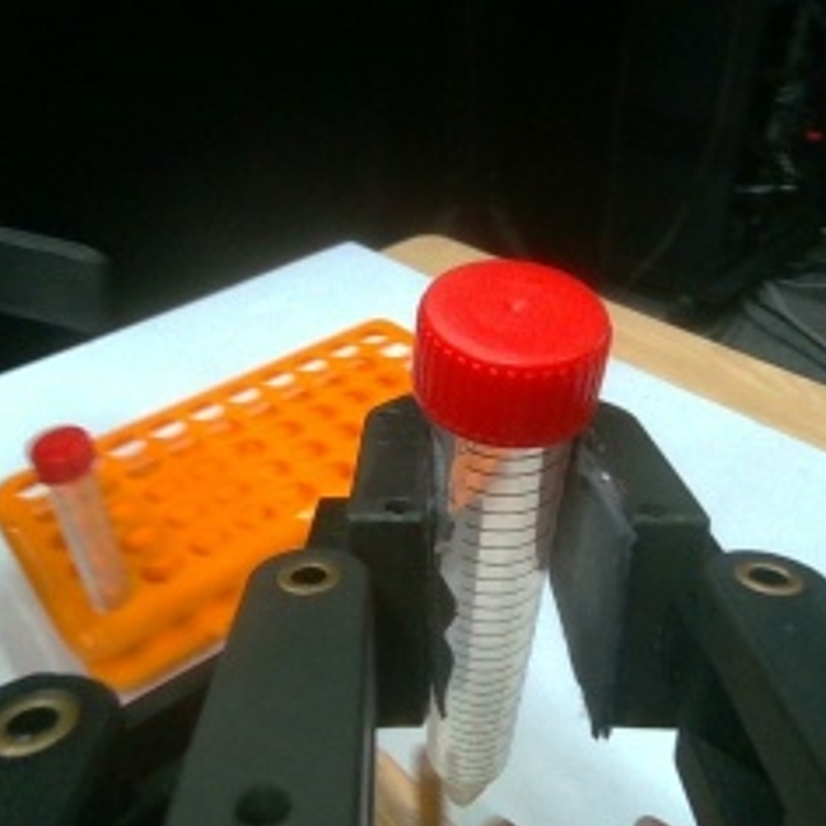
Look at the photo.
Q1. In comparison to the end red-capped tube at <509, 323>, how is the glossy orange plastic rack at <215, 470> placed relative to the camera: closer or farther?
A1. farther

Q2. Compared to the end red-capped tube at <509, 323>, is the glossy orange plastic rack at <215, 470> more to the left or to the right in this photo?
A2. left

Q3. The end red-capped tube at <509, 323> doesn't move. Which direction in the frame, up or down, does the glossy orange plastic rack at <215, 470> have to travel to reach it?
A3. up

